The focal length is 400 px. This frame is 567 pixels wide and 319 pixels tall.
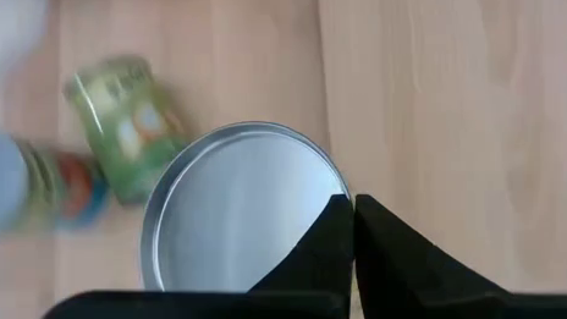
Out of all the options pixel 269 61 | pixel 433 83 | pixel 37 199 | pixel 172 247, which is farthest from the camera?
pixel 269 61

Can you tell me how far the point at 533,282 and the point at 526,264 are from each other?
0.01 m

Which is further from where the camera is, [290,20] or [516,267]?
[290,20]

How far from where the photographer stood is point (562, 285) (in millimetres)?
265

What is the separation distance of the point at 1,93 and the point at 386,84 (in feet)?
1.10

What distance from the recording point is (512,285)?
268 mm

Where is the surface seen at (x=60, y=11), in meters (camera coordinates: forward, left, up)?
(0.372, 0.205, 0.137)

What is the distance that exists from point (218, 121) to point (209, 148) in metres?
0.22

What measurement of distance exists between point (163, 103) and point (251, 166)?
192 millimetres

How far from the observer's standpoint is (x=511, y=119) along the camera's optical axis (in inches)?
11.06

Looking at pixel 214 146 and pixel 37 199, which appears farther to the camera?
pixel 37 199

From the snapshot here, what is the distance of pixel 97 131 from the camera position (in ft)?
0.96

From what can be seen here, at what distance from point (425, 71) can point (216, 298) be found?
289 mm

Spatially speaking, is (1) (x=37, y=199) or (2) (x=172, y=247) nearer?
(2) (x=172, y=247)

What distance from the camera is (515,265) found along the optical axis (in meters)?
0.27

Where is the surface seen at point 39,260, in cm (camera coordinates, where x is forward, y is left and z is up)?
(34.4, 20.0, -8.3)

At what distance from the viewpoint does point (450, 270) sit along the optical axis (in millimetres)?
64

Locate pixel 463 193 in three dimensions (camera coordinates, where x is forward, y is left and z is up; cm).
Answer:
(27.8, -13.0, -2.5)

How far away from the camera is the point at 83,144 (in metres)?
0.35

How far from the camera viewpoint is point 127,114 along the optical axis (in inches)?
11.33

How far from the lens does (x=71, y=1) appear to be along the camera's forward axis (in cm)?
37.3

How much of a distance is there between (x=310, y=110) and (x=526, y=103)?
16.8cm

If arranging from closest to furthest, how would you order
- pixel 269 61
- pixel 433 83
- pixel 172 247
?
pixel 172 247, pixel 433 83, pixel 269 61
